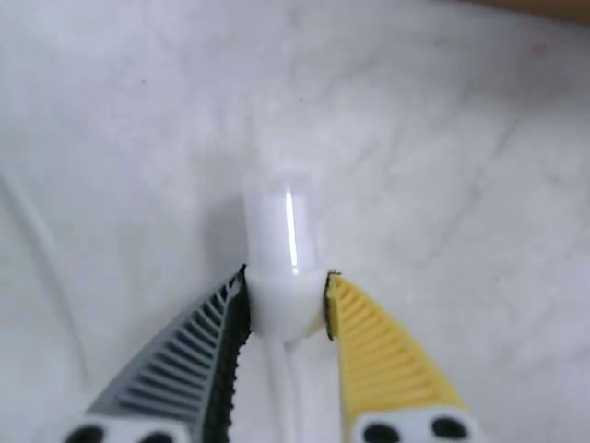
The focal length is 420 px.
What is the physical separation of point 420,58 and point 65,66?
108mm

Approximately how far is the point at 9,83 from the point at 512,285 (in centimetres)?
16.9

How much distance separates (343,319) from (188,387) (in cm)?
4.0

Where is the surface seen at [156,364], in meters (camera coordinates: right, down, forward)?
(-0.029, 0.029, 0.087)

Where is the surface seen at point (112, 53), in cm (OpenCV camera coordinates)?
(-5.4, -4.9, 12.2)

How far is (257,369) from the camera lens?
13.4cm

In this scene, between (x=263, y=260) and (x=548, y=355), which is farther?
(x=548, y=355)

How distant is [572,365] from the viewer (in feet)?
0.48

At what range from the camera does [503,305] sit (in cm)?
14.2

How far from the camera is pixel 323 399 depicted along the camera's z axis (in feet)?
0.45

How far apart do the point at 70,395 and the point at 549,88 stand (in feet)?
0.60

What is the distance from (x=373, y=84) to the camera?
0.434 feet

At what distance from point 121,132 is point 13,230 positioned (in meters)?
0.04

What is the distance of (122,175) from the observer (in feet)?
0.41

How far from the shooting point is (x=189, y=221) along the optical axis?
0.421ft

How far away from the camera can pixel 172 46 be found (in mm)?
124

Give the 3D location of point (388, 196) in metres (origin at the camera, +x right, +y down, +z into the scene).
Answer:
(0.030, -0.009, 0.135)

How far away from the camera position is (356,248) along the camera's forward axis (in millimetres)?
135

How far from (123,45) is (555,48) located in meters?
0.14
